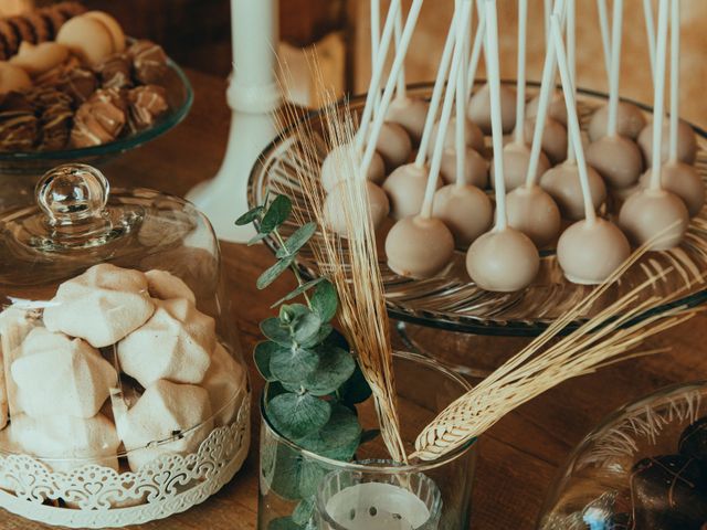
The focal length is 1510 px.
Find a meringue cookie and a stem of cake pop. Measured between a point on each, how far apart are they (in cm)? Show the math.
Meringue cookie: at (66, 441), depth: about 71.7 cm
Stem of cake pop: at (573, 118), depth: about 77.7 cm
Offset across the image: about 29.6 cm
Depth offset = 77.7 - 71.7 = 6.0 cm
Distance = sqrt(offset across the image^2 + depth offset^2) = sqrt(29.6^2 + 6.0^2) = 30.2 cm
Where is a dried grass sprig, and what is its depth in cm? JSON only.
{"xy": [557, 360], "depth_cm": 61.7}
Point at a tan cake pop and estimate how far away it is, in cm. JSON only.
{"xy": [592, 232], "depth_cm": 81.4}
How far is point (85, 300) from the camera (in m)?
0.720
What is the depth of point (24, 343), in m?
0.727
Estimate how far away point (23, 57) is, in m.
1.087
